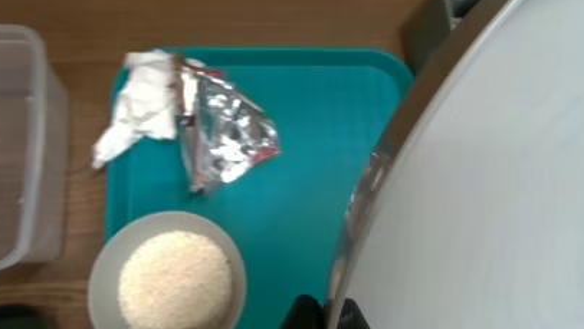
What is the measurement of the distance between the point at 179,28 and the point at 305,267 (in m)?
0.277

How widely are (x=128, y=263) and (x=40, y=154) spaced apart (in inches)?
4.69

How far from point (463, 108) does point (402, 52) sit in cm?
43.8

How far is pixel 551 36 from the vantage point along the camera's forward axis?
9.4 cm

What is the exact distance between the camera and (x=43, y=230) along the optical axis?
0.377 metres

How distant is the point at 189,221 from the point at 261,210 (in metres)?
0.069

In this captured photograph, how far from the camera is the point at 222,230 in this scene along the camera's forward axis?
403 mm

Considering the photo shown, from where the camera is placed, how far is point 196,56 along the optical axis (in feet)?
1.551

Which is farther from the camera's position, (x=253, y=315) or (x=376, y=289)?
(x=253, y=315)

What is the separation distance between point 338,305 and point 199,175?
34.6 cm

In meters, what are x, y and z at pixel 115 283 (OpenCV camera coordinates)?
(-0.147, 0.100, 0.406)

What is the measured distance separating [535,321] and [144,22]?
46.4 cm

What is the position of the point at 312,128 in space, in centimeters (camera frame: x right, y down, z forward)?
(2.2, -3.7, 47.3)

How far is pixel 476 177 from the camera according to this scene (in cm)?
10.4

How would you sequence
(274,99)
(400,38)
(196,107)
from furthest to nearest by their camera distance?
(400,38), (274,99), (196,107)

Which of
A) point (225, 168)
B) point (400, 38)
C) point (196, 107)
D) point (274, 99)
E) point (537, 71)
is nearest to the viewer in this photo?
point (537, 71)

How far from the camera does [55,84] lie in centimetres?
41.8

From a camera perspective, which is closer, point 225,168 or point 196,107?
point 196,107

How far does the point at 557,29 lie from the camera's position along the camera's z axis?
94mm

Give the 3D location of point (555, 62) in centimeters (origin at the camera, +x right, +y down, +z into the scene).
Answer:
(5.8, -2.2, 9.8)

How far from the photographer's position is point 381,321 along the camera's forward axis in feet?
0.360

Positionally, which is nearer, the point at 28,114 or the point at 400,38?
the point at 28,114

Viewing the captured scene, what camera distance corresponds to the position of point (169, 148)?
455 mm
